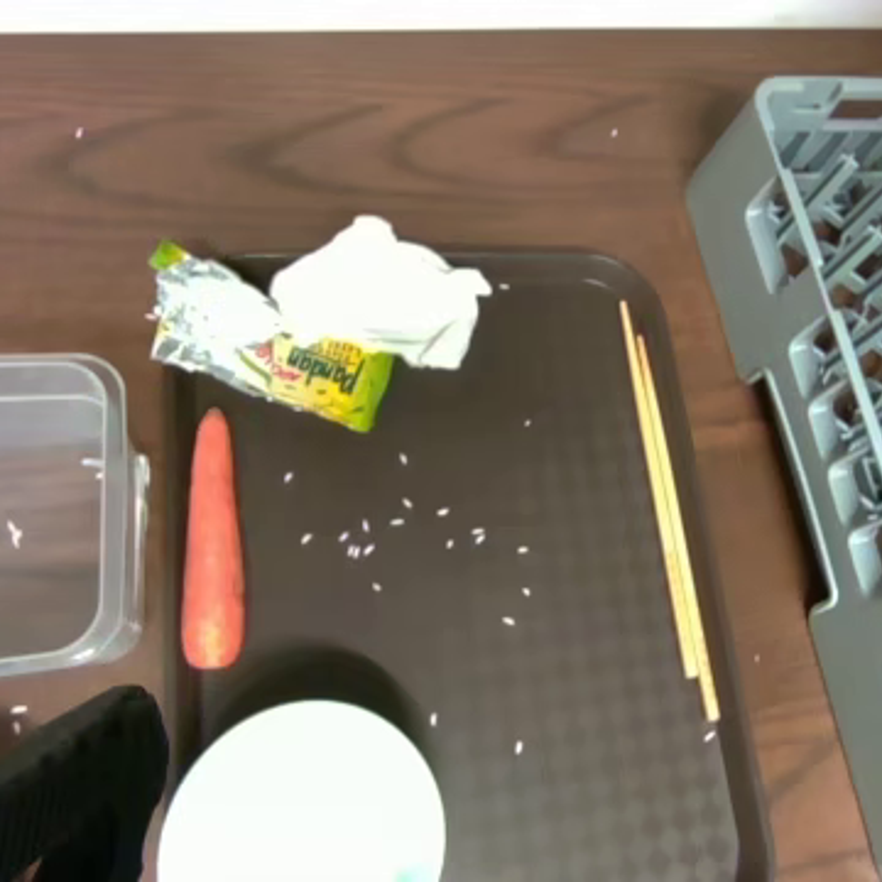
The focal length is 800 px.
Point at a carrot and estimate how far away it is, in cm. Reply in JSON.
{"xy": [214, 567], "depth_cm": 39.3}
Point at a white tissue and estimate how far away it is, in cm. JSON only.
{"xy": [373, 292], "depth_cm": 45.8}
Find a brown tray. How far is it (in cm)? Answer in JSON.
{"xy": [623, 799], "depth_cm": 42.5}
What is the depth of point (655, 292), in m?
0.535
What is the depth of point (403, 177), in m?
0.525
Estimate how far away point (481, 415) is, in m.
0.478
